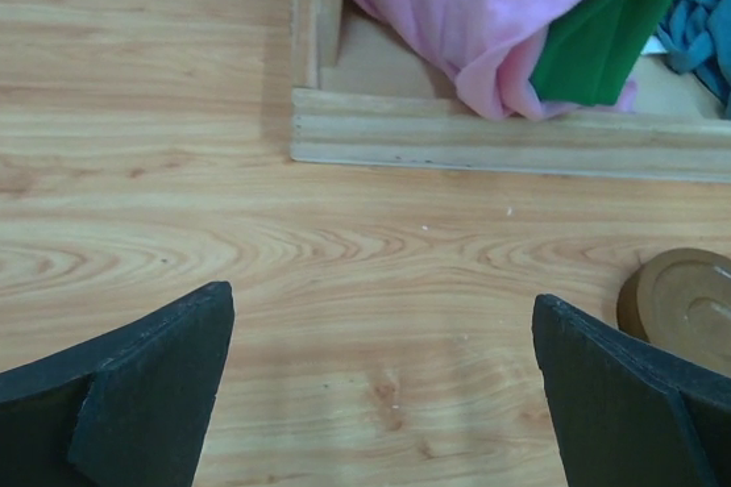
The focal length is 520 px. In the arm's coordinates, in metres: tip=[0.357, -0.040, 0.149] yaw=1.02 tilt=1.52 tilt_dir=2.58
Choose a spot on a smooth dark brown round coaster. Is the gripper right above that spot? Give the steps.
Smooth dark brown round coaster: at (693, 302)
Going straight down, the gripper lands at: (340, 436)
Gap right in the picture ~ 0.209 m
Gap up in the picture ~ 0.087 m
Picture right, in the arm's axes = (cos(yaw), sin(yaw)) = (cos(1.02), sin(1.02)) = (0.523, 0.852)
Picture up, in the arm's axes = (-sin(yaw), cos(yaw)) = (-0.852, 0.523)
Move = gap right * picture right + gap up * picture up = 0.209 * (0.523, 0.852) + 0.087 * (-0.852, 0.523) = (0.035, 0.224) m
Goal = tip + move = (0.357, -0.040) + (0.035, 0.224) = (0.392, 0.184) m
Distance to move = sqrt(0.035**2 + 0.224**2) = 0.227 m
Lined up (within 0.02 m)? 0.227 >= 0.02, so no
